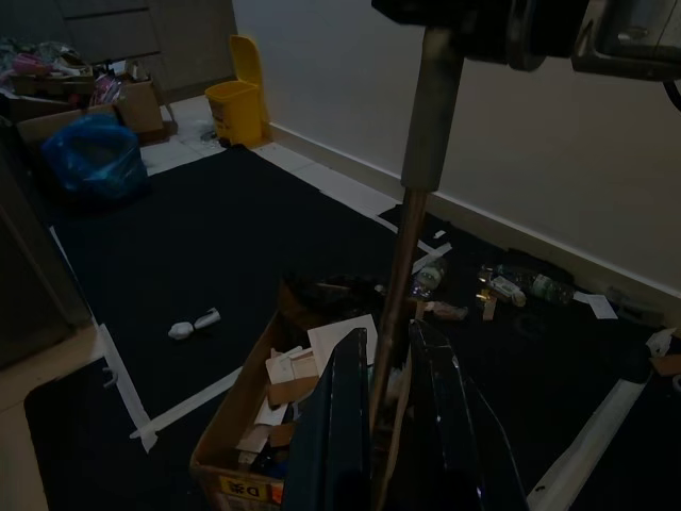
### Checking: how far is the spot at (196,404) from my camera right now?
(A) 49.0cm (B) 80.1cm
(B)

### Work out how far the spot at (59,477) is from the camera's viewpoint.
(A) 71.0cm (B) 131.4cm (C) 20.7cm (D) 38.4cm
(A)

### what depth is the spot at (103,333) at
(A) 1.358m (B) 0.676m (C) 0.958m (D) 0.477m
(C)

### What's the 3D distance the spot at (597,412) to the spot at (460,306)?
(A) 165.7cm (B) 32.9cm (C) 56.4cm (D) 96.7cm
(B)

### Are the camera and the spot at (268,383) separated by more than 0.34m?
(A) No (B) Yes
(B)

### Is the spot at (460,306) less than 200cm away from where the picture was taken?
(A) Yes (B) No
(A)

